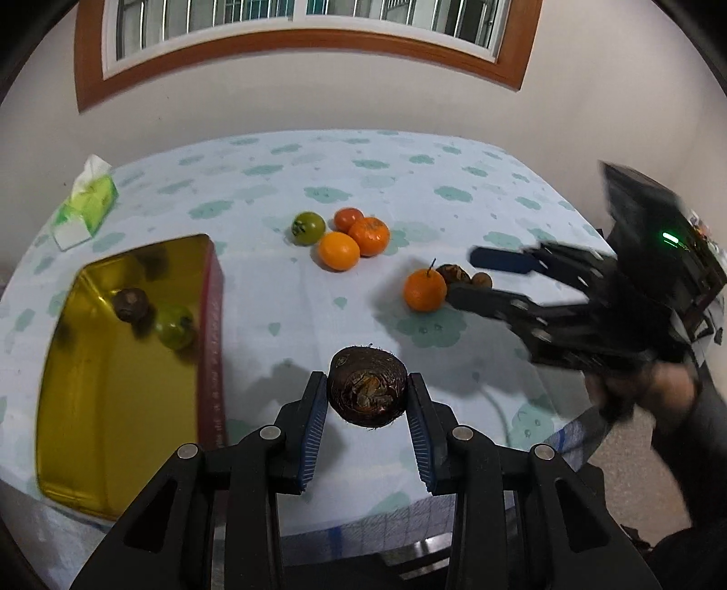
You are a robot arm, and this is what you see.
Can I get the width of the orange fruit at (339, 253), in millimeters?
41 mm
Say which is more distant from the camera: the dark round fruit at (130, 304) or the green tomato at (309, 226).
the green tomato
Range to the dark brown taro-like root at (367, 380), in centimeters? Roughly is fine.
11 cm
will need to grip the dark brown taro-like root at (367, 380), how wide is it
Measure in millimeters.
32 mm
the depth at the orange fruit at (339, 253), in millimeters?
258 mm
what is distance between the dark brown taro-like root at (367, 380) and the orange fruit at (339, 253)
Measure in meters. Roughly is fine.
0.17 m
